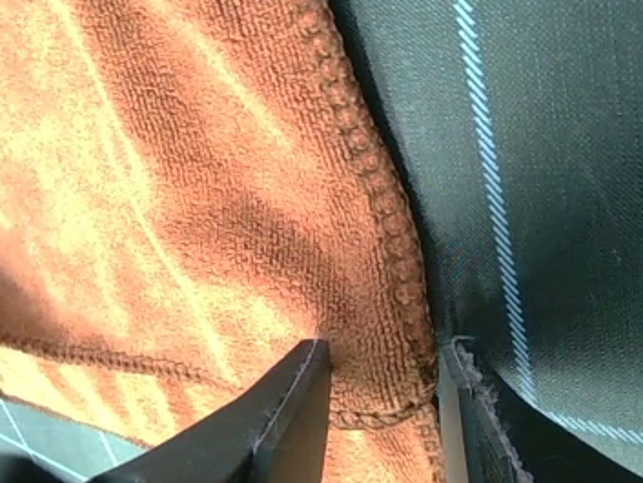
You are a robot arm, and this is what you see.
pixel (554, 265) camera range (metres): 0.12
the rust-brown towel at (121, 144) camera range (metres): 0.18
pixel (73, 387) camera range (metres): 0.29
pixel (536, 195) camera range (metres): 0.12
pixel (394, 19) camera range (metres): 0.12
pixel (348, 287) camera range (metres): 0.15
